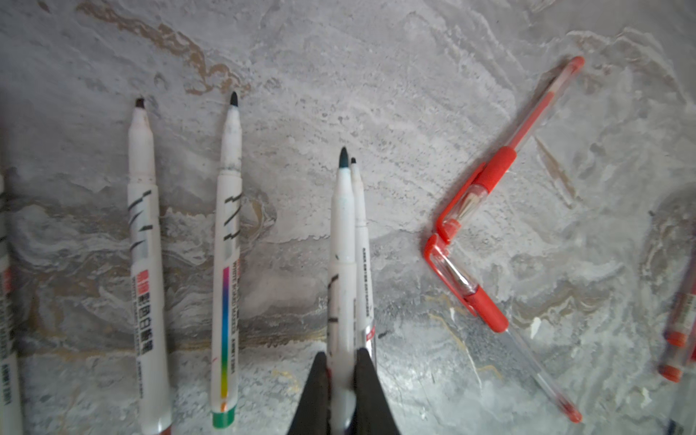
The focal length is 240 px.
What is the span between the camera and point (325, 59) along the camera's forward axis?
0.125 meters

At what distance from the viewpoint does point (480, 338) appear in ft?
0.474

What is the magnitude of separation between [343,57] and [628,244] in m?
0.232

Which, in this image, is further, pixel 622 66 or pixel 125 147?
pixel 622 66

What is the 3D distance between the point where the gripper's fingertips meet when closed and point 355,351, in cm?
1.2

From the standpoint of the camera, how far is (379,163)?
0.131 metres

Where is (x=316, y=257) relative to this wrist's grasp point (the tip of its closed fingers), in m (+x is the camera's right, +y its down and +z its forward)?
(-0.012, -0.035, 0.028)

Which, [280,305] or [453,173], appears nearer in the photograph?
[280,305]

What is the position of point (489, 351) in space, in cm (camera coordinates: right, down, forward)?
(9.0, 7.1, 14.6)

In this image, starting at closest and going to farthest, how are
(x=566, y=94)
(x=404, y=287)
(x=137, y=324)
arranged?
(x=137, y=324) < (x=404, y=287) < (x=566, y=94)

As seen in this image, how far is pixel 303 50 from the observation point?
12.2 cm

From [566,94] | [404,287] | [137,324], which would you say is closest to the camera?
[137,324]

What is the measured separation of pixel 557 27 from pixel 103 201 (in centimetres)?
27.5

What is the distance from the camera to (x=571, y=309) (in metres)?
0.162

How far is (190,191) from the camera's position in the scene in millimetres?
109

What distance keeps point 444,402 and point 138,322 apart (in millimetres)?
157

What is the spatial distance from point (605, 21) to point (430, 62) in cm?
14.8

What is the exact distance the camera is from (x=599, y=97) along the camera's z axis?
17.1cm

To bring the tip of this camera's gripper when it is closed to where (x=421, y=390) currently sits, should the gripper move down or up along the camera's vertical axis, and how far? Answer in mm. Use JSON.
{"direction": "down", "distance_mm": 35}

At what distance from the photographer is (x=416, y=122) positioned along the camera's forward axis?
13.6 cm

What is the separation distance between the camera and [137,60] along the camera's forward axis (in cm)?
10.5

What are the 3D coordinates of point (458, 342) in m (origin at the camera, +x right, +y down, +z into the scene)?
(0.068, 0.064, 0.141)

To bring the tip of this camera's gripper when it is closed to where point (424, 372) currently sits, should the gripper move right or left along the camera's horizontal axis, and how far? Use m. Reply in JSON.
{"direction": "right", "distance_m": 0.047}

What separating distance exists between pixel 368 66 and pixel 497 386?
0.621ft

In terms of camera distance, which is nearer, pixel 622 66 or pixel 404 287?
pixel 404 287

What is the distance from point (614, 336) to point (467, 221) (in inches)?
5.83

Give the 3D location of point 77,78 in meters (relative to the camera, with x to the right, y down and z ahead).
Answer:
(-0.108, -0.056, 0.100)
